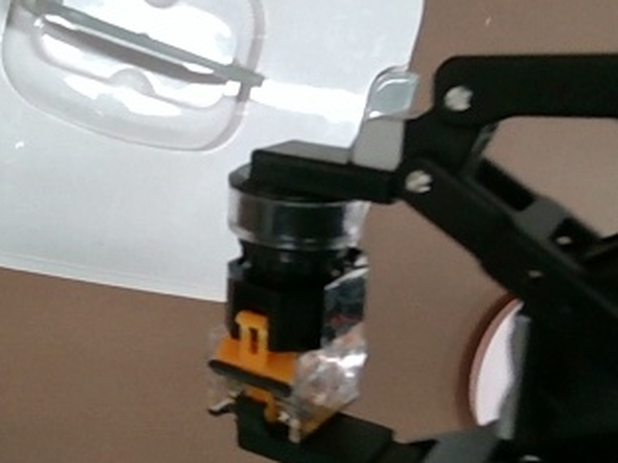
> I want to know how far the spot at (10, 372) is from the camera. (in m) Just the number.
0.510
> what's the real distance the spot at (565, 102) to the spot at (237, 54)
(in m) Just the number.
0.249
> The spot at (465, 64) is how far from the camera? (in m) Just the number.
0.173
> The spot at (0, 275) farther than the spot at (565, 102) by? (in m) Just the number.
0.327
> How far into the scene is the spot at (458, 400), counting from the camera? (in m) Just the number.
0.762
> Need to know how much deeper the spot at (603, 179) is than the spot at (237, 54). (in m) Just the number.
0.425
